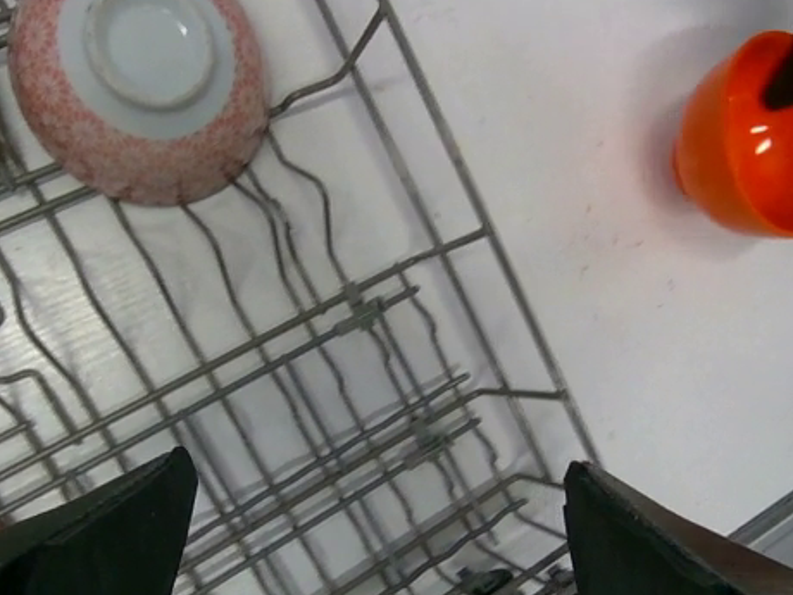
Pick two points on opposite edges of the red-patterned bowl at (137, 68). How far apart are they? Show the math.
Real size ≈ 10.4 cm
Edge pixels: (16, 89), (264, 89)
Size in pixels = 264 − 16 = 248 px
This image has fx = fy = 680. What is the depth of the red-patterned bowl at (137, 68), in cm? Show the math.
Depth = focal length × real size ÷ size in pixels = 680 × 10.4 ÷ 248 = 28.5 cm
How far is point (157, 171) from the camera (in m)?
0.299
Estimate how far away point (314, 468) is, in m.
0.362
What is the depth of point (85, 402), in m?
0.326
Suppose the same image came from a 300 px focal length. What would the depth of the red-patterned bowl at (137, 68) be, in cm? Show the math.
Depth = focal length × real size ÷ size in pixels = 300 × 10.4 ÷ 248 = 12.6 cm
